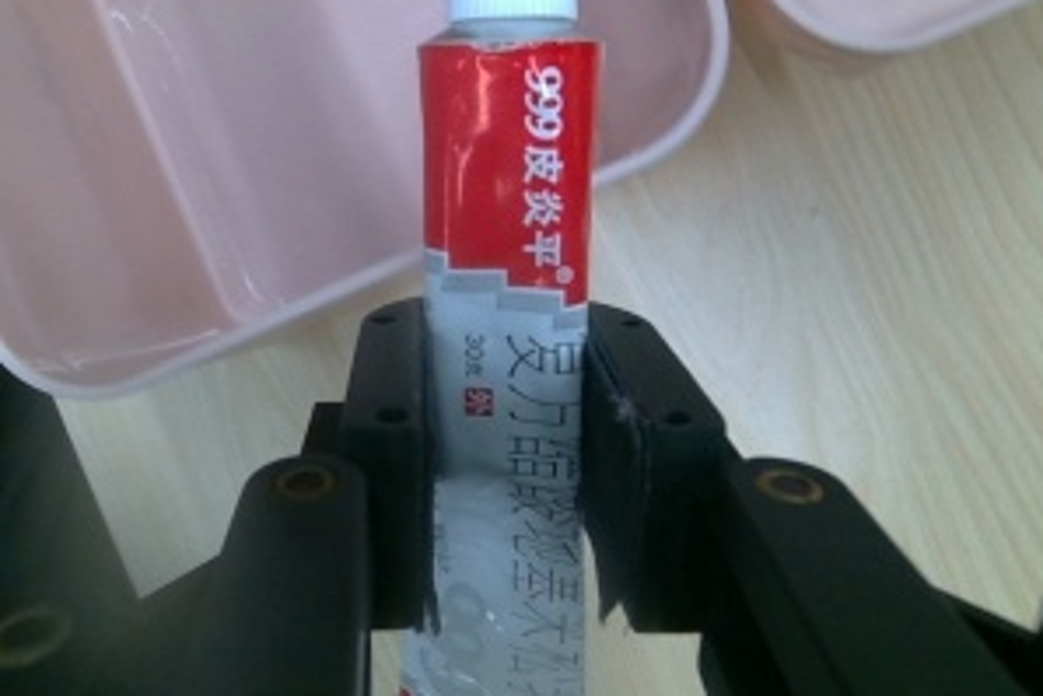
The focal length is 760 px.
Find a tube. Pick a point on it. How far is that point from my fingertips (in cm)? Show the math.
Where the fingertips would meet: at (492, 362), depth ≈ 11.2 cm
Tube: at (509, 64), depth ≈ 8.2 cm
Ahead = object depth - fingertip depth = 8.2 - 11.2 = -3.0 cm
Right of the fingertips ≈ -0.1 cm
Down from the fingertips ≈ -3.4 cm
Straight-line distance = sqrt(ahead^2 + right^2 + down^2) = sqrt((-3.0)^2 + (-0.1)^2 + (-3.4)^2) = 4.5 cm
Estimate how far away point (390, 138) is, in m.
0.270
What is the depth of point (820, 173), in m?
0.259
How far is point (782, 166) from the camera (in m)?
0.260
